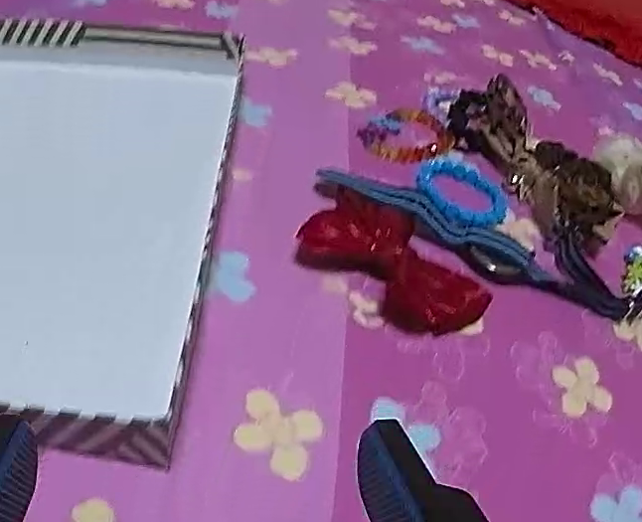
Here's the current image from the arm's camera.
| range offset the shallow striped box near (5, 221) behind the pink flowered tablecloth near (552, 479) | 2 inches |
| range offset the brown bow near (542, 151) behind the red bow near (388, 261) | 5 inches |
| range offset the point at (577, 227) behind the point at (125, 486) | 6 inches |
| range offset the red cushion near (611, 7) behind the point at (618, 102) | 6 inches |
